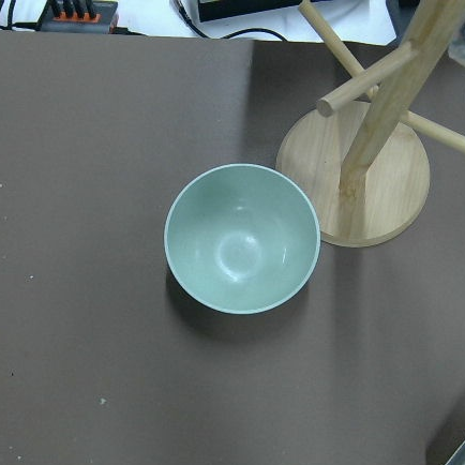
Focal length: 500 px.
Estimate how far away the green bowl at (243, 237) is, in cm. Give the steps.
Physical size ≈ 13.4 cm
Edge pixels: (163, 238), (320, 238)
Size in pixels = 320 − 163 = 157 px
Depth = focal length × physical size ÷ size in pixels = 500 × 13.4 ÷ 157 = 42.7 cm
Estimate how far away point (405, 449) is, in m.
0.436
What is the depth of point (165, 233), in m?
0.424
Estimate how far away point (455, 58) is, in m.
0.229
